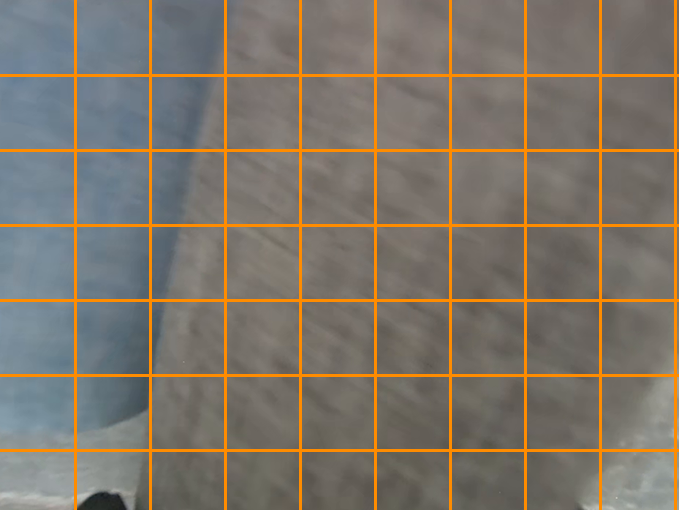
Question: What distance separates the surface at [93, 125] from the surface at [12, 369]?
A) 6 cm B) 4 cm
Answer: B

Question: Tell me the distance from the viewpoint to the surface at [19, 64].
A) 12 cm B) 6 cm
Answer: B

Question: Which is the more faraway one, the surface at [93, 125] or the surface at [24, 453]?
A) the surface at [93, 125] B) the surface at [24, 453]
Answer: B

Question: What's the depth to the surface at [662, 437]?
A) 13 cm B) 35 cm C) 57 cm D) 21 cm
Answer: A

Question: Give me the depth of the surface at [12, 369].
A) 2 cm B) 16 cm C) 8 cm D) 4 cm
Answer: C

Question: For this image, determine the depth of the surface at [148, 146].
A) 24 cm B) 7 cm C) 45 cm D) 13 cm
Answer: B

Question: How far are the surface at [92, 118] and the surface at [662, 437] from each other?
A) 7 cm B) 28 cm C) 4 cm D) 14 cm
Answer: D

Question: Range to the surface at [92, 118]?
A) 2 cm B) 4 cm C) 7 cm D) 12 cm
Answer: C

